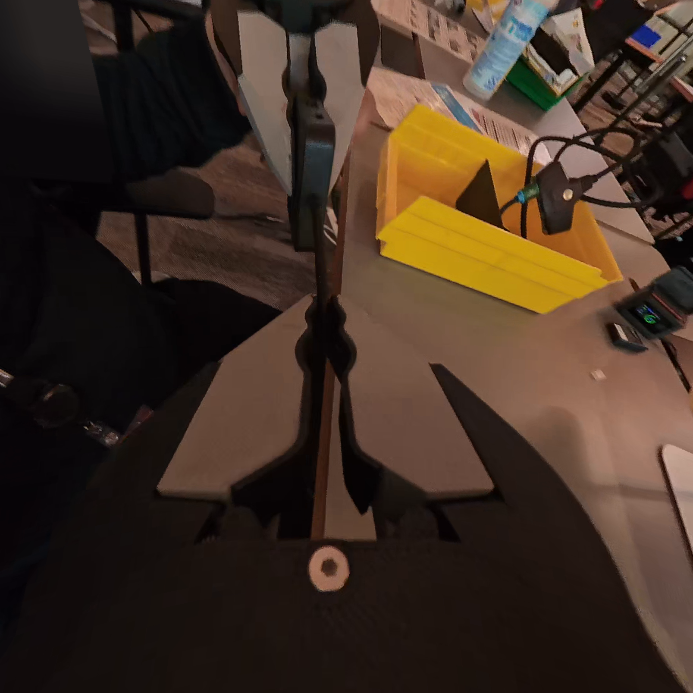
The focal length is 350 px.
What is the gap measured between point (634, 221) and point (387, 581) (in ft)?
3.554

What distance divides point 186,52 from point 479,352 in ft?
1.370

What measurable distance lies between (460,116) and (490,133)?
0.082 meters

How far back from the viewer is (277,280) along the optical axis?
1.315 meters

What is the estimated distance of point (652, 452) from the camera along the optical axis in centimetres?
47.2

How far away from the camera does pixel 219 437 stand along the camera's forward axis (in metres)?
0.074

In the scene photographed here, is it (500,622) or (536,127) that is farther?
(536,127)

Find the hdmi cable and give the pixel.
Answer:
[319, 265]

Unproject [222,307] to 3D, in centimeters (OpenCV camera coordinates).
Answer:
(-18.9, -6.0, 50.9)

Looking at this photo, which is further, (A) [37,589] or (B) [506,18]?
(B) [506,18]

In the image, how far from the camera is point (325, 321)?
0.129 m

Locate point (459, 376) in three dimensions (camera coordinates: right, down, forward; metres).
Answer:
(0.126, 0.032, 0.403)

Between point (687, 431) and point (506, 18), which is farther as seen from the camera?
point (506, 18)

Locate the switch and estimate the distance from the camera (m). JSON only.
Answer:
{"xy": [314, 167], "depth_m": 0.148}

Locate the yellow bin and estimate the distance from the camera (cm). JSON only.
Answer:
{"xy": [473, 248], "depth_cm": 41.3}

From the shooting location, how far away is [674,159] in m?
2.124

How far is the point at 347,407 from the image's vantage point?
83 millimetres

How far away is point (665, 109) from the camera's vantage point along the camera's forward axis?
4.787 m

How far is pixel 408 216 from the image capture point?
15.01 inches
